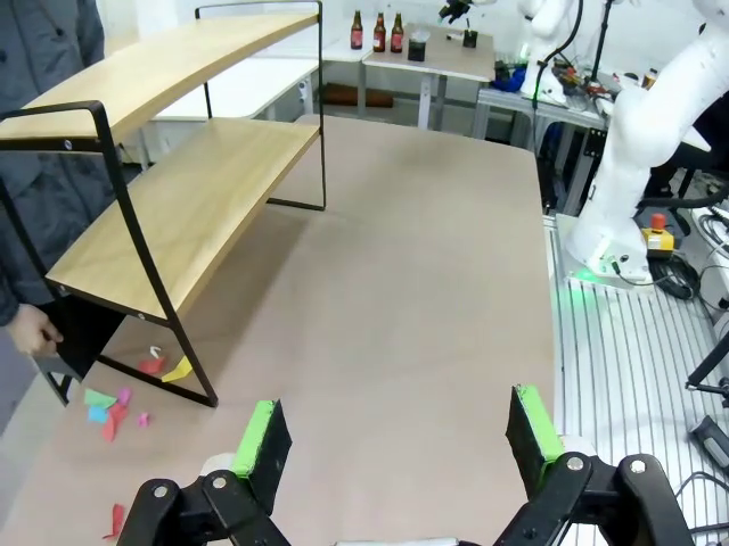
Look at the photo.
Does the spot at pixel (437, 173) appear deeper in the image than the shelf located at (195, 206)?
yes
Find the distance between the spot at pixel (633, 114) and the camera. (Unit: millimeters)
598
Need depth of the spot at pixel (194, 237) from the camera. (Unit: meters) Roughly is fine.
0.41
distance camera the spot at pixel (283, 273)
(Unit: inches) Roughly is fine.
24
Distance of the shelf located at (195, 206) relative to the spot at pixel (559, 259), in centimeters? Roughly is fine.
75
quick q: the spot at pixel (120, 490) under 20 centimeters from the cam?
no
